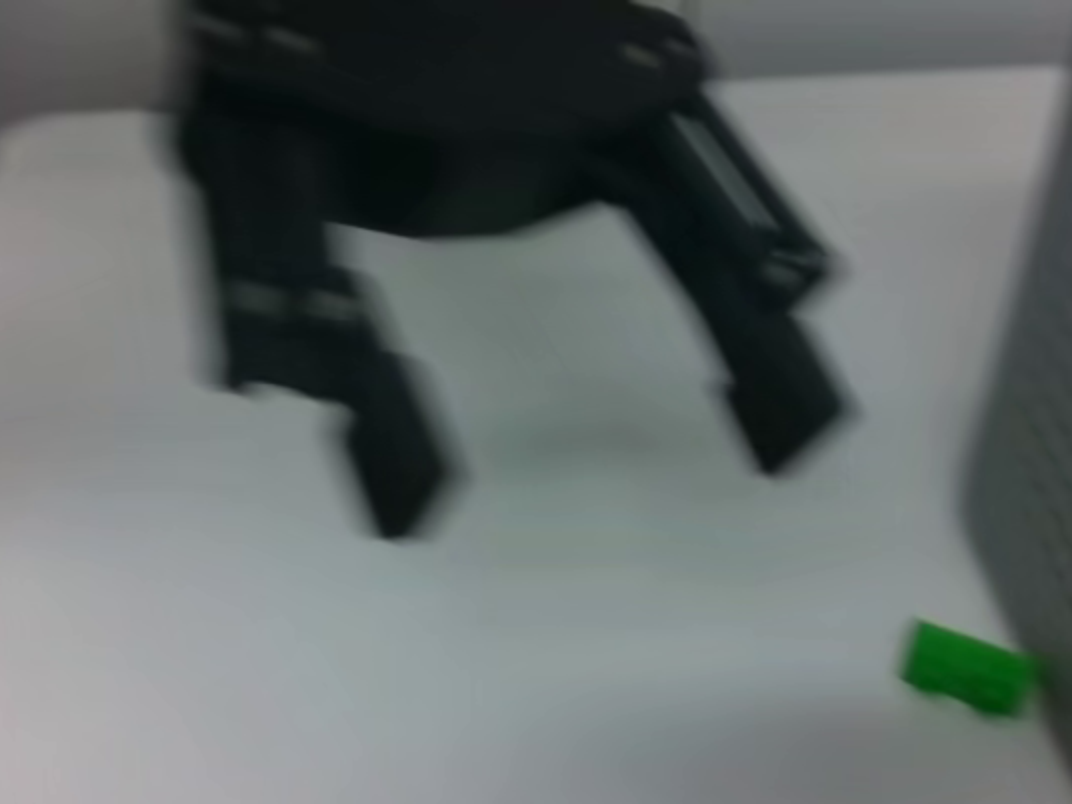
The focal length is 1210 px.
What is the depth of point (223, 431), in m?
0.394
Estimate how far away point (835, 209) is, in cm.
48.8
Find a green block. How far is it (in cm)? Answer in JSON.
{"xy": [967, 667], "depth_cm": 31.0}
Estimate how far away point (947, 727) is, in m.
0.314
